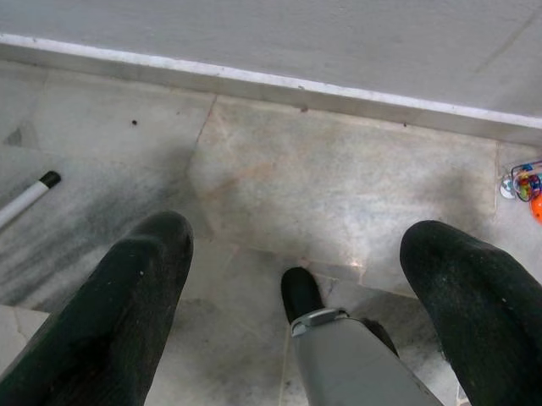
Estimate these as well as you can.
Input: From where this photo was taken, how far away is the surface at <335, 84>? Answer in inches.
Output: 23.4 in.
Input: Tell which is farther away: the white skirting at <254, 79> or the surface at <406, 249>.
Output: The white skirting at <254, 79> is further away.
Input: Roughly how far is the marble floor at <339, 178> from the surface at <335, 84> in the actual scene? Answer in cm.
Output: Somewhere around 17.9 cm.
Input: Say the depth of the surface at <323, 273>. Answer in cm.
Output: 66.0 cm or so.
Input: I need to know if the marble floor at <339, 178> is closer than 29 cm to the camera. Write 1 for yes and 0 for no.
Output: 0
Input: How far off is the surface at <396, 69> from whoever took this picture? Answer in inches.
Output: About 20.1 in.
